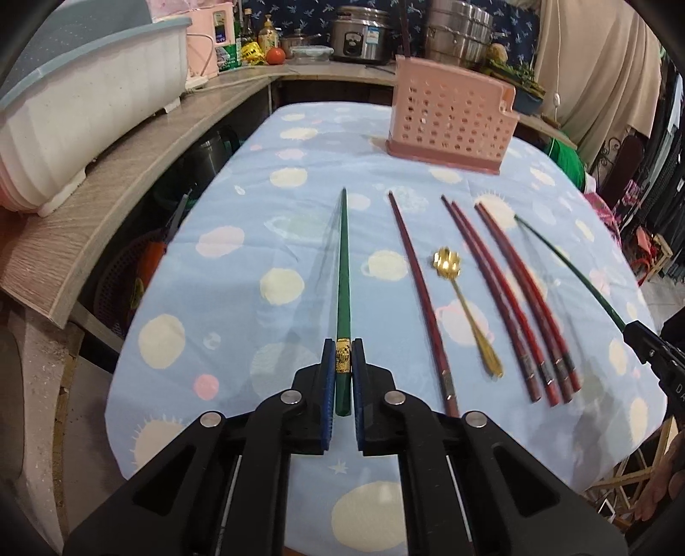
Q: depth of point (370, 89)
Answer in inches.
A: About 26.0 inches
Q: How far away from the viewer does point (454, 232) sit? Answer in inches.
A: About 9.9 inches
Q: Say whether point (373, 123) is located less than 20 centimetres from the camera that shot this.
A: No
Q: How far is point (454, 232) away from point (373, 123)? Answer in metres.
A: About 0.296 metres
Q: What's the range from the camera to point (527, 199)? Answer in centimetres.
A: About 30.8 centimetres
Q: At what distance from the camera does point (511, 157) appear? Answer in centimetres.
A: About 40.3 centimetres
